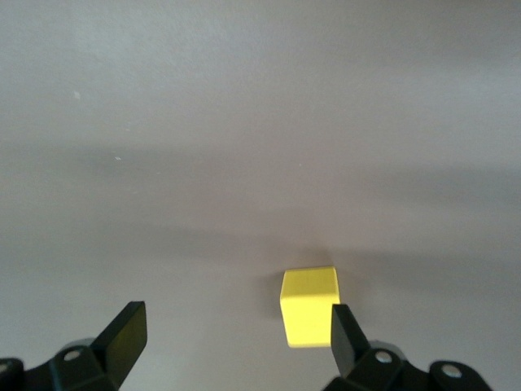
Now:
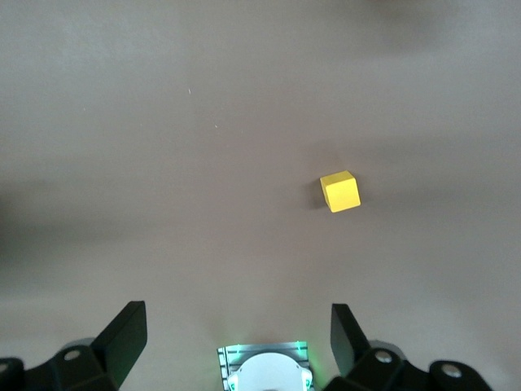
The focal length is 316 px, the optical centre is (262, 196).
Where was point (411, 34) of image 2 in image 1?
[493, 32]
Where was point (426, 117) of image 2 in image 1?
[501, 200]
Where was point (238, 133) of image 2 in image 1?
[151, 176]
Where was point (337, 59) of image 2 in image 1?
[333, 67]
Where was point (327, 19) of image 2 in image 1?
out of view
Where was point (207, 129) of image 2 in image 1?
[104, 162]
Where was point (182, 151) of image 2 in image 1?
[67, 189]
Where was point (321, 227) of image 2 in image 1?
[279, 349]
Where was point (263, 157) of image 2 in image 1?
[190, 221]
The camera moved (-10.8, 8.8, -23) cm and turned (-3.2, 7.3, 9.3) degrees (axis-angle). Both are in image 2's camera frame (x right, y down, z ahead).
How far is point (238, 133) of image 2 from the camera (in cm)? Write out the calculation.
Same point in image 1: (151, 176)
Lens distortion: small
With the camera's turn undone = (151, 176) rotated by (3.2, -7.3, -9.3) degrees = (100, 179)
Disparity in x = 100 - 238 = -138 px
Pixels from centre = 100 - 262 = -162 px
Depth = (focal length * move right - pixels from centre * move ahead) / disparity = (316 * (-10.8) - (-162) * (-23)) / (-138) = (-3412.8 - 3726) / (-138) = -7138.8 / (-138) = 51.7 cm
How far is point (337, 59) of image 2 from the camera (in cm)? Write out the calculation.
Same point in image 1: (333, 67)
Lens distortion: small
With the camera's turn undone = (333, 67) rotated by (3.2, -7.3, -9.3) degrees = (270, 42)
Disparity in x = 270 - 337 = -67 px
Pixels from centre = 270 - 262 = 8 px
Depth = (focal length * move right - pixels from centre * move ahead) / disparity = (316 * (-10.8) - 8 * (-23)) / (-67) = (-3412.8 - (-184)) / (-67) = -3228.8 / (-67) = 48.2 cm
